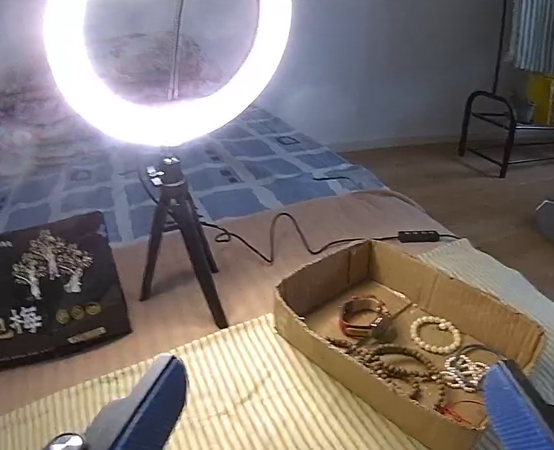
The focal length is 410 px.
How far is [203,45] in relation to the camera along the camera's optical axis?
1.277 feet

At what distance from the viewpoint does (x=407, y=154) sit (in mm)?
2023

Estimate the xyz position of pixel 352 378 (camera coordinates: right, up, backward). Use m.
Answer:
(0.068, -0.143, -0.358)

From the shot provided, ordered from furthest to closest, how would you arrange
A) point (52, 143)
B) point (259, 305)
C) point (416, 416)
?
point (52, 143), point (259, 305), point (416, 416)

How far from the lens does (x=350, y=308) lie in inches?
18.41

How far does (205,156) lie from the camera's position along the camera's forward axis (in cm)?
105.0

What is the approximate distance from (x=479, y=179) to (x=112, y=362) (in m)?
1.769

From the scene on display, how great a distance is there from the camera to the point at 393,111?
2019 millimetres

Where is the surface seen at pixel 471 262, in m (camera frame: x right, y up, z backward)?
(0.291, -0.054, -0.565)

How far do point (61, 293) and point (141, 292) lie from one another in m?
0.128

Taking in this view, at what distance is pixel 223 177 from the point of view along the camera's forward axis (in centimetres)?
92.4

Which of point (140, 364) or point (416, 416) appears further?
point (140, 364)

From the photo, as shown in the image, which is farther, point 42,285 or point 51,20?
point 42,285

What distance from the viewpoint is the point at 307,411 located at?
0.359 m

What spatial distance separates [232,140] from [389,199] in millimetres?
563

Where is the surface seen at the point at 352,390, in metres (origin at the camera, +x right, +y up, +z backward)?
(0.071, -0.161, -0.372)

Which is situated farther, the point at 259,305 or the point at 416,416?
the point at 259,305

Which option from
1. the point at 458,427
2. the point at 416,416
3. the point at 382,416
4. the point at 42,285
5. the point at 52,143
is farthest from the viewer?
the point at 52,143

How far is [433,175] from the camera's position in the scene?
5.775ft

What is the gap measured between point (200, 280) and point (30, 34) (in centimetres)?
127.7

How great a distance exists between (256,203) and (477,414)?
22.17 inches

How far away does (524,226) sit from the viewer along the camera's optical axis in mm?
1342

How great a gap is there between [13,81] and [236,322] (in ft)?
3.146
